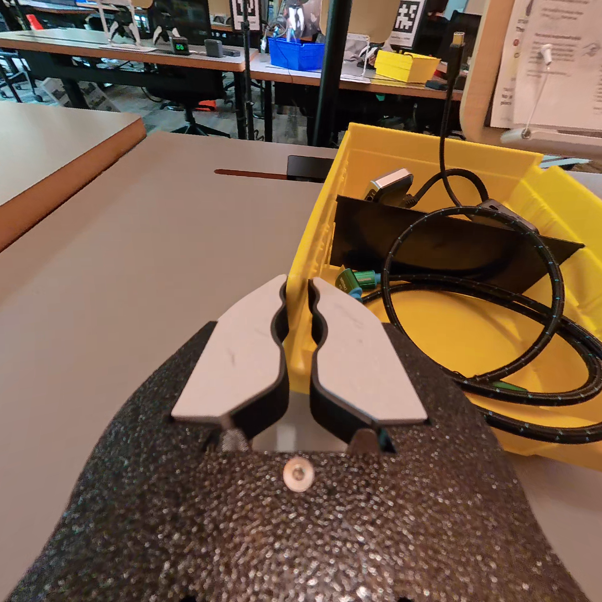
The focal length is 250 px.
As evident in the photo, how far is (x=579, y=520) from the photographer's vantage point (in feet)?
0.474

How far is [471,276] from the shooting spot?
24.3 centimetres

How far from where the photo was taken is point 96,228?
28.6 cm

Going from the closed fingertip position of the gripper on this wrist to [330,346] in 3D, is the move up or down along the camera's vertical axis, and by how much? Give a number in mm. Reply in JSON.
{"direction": "down", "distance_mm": 26}

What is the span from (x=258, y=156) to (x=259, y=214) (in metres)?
0.207

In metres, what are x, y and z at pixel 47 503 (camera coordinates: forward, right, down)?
(0.130, -0.130, 0.104)

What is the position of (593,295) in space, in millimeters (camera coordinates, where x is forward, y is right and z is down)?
(185, 214, -4)

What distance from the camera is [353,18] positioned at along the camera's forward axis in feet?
3.818

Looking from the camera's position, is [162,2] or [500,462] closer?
[500,462]

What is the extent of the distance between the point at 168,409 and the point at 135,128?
59.5 centimetres

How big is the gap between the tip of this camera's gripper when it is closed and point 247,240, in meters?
0.175

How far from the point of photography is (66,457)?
144 millimetres

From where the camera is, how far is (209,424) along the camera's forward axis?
0.203 feet

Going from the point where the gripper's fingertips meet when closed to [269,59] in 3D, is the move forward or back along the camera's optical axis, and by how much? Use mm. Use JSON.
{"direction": "forward", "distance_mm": 1436}

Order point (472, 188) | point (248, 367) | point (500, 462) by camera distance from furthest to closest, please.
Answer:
1. point (472, 188)
2. point (248, 367)
3. point (500, 462)

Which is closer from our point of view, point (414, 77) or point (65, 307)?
point (65, 307)

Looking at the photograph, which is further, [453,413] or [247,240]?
[247,240]

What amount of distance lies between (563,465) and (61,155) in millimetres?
608

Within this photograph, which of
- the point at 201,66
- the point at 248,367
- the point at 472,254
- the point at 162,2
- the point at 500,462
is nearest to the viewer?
the point at 500,462

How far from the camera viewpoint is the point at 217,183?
38.6 centimetres

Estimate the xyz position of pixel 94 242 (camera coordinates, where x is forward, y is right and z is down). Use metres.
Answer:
(0.270, -0.220, -0.062)

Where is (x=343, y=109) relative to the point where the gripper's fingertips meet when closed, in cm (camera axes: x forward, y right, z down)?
(125.9, 23.5, -105.4)

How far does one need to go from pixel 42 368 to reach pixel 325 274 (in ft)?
0.756

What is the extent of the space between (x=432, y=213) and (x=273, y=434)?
0.660ft

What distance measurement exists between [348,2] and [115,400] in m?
0.824

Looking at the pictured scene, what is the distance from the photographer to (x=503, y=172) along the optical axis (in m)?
0.285

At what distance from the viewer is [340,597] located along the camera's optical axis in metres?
0.036
